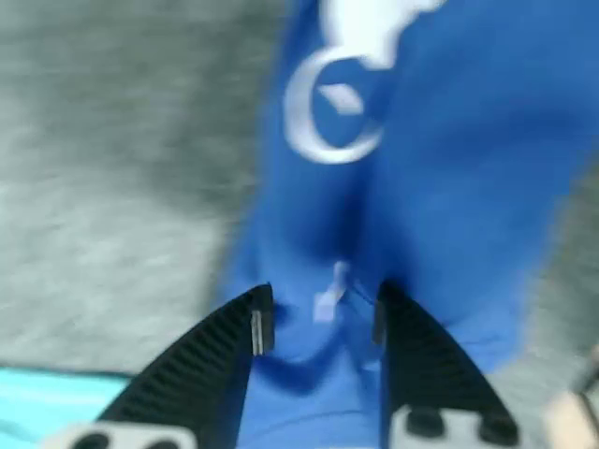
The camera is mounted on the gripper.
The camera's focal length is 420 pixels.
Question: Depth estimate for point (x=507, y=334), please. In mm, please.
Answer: 153

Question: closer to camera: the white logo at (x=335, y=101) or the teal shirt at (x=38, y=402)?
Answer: white logo

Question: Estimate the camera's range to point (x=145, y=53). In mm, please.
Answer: 111

